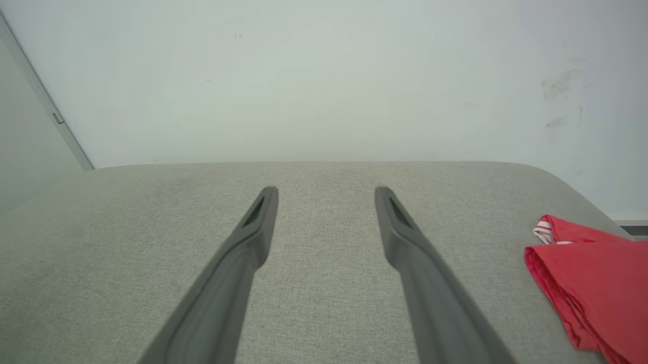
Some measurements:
Which is the far one, the garment seen at (597, 283) or point (133, 138)? Use a full sentence. Answer: Comparing point (133, 138) and the garment seen at (597, 283), the more distant object is point (133, 138).
So how far away from us is point (382, 317) in this picture? Roughly is fine. Use a full sentence. Answer: From the look of it, point (382, 317) is 23 centimetres from the camera.
Compute the norm of the vector from point (133, 138) to the garment seen at (597, 283). Roughly is fine. Use a full sentence. Answer: The garment seen at (597, 283) lies at a distance from point (133, 138) of about 106 centimetres.
